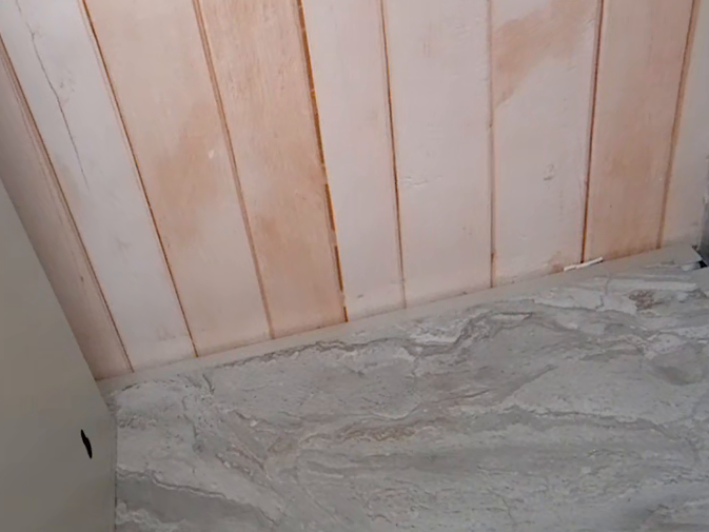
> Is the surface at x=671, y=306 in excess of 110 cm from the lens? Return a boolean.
False
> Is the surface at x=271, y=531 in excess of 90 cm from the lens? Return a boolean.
False
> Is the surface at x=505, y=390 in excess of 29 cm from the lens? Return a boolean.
True
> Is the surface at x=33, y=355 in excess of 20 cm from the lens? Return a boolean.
True
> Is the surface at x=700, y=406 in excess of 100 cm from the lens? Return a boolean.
False
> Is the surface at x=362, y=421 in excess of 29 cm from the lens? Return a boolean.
True
